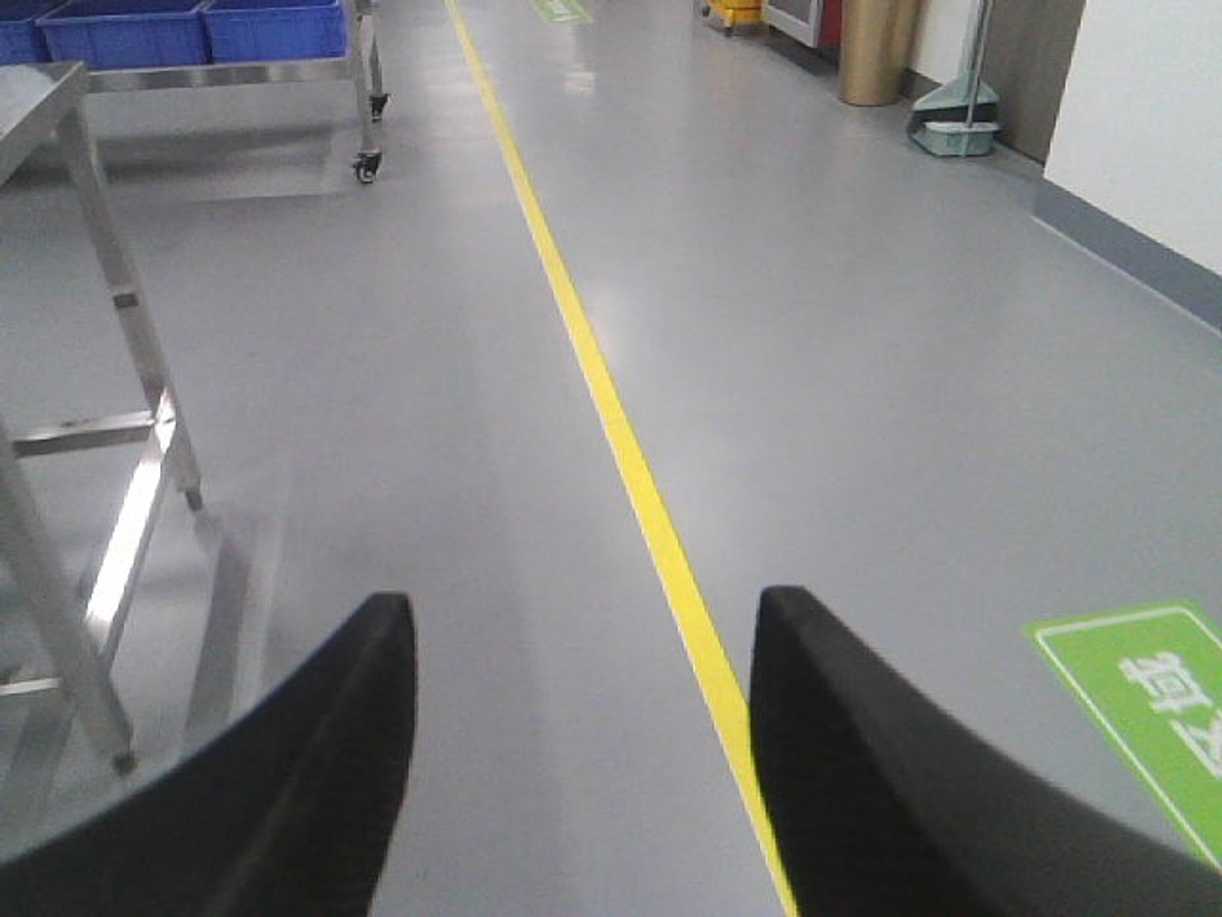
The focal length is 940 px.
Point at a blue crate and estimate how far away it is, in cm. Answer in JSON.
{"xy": [104, 33], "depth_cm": 290.5}
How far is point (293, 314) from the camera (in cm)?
239.3
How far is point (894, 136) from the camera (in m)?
3.52
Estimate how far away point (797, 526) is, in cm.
166.1
